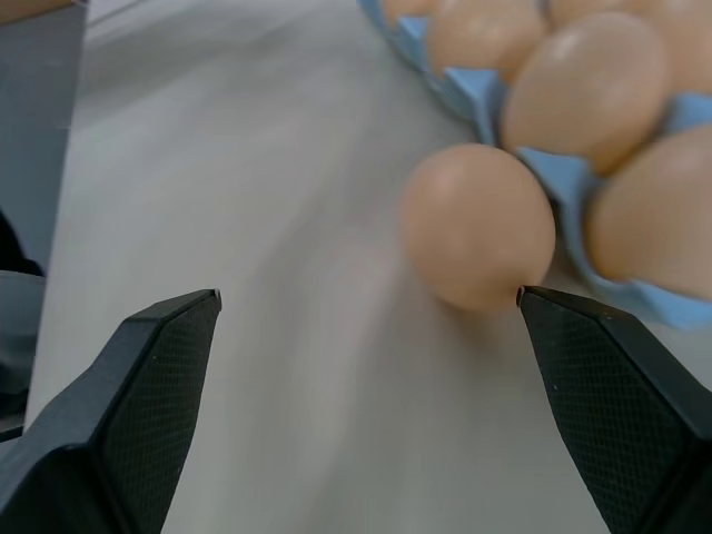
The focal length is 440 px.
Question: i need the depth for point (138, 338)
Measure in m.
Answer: 0.068 m

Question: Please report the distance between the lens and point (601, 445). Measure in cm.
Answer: 6.9 cm

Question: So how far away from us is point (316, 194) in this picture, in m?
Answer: 0.168 m

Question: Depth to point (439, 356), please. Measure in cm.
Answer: 12.0 cm

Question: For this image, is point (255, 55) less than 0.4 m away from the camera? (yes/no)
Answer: Yes

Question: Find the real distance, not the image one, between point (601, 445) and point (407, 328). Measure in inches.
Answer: 2.5 in

